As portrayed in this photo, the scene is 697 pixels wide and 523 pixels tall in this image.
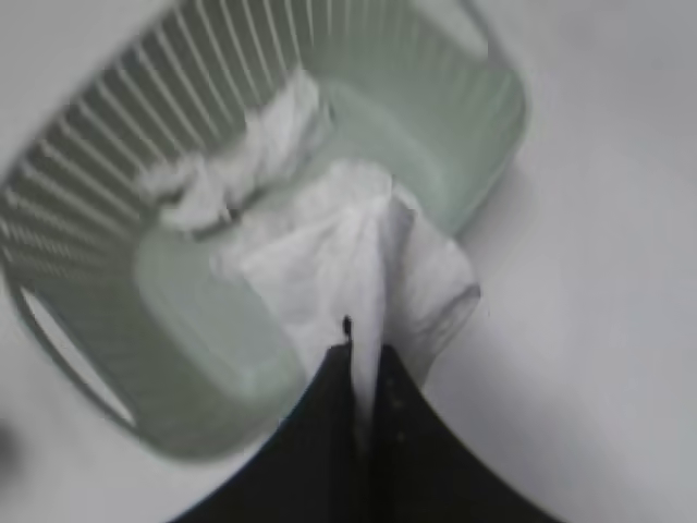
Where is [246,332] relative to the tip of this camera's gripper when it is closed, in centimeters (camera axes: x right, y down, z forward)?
(-5.8, 1.7, 17.1)

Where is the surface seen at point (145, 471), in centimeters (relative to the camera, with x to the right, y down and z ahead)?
(-10.5, 11.8, 28.0)

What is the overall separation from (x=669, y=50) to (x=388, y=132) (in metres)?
0.178

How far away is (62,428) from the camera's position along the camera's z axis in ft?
0.916

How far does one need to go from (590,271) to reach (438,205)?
9.4 cm

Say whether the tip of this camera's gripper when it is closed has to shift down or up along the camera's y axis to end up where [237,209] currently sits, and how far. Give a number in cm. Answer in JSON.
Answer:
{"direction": "up", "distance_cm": 5.1}

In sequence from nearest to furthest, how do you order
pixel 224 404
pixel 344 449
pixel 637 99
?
pixel 344 449
pixel 224 404
pixel 637 99

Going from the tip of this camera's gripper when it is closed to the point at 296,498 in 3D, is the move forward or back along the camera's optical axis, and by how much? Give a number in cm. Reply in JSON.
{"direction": "back", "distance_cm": 5.5}

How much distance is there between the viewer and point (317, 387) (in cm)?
9.7

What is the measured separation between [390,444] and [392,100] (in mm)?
252

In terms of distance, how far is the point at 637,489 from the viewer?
295mm

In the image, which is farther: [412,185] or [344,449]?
[412,185]

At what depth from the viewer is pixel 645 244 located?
0.310 m

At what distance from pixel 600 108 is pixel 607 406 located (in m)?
0.170

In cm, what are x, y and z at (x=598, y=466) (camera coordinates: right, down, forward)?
(13.6, 12.2, 29.5)

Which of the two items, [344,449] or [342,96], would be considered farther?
[342,96]

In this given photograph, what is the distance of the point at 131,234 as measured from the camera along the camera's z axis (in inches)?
11.45

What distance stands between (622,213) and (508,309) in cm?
8.9

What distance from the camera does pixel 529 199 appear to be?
12.03 inches

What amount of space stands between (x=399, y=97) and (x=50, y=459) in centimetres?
26.6

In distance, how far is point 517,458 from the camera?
0.290 m

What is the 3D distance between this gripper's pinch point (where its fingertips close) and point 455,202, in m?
0.194

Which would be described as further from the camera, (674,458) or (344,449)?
(674,458)

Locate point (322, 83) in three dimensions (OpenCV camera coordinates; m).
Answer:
(-0.015, -0.093, 0.312)

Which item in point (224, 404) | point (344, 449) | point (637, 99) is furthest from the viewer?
point (637, 99)

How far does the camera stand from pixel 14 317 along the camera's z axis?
0.929 ft

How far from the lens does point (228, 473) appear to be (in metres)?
0.282
